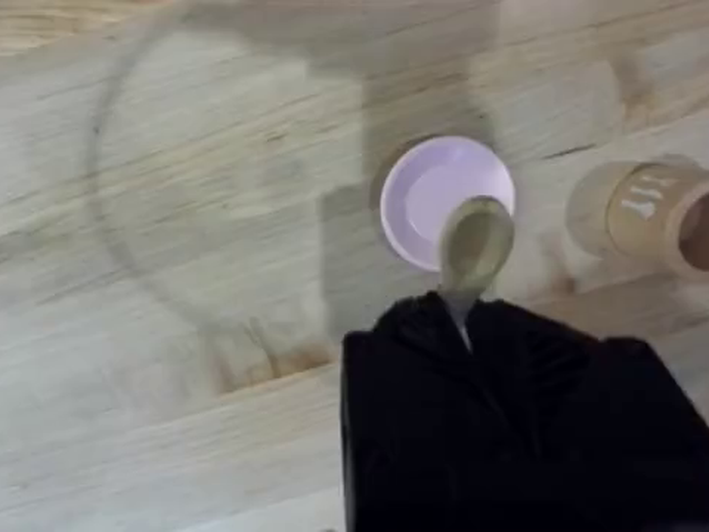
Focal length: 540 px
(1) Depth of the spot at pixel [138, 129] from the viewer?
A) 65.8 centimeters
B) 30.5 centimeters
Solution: B)
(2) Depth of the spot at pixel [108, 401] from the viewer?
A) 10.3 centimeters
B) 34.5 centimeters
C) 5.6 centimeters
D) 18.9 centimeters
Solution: B)
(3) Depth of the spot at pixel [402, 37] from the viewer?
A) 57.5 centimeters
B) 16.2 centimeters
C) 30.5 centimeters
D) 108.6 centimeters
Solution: C)
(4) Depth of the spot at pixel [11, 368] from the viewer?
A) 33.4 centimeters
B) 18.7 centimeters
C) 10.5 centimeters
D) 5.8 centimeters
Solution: A)
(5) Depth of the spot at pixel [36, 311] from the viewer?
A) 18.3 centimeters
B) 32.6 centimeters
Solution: B)
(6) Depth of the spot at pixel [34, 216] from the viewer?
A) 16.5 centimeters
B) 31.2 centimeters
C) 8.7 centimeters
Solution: B)
